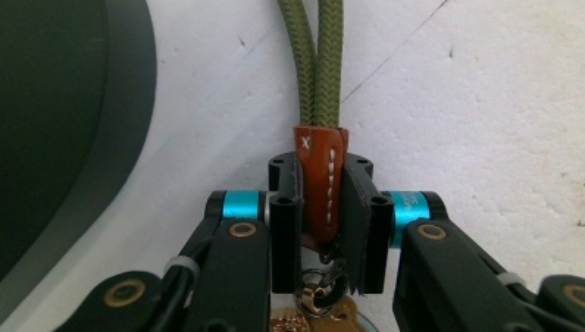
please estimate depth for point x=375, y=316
roughly 11.8 centimeters
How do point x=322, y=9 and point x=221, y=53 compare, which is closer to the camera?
point x=322, y=9
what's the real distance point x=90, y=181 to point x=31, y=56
roughly 5.8 centimeters
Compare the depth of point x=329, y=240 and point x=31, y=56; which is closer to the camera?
point x=329, y=240
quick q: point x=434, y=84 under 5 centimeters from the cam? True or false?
false
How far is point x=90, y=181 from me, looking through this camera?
roughly 9.1 centimeters
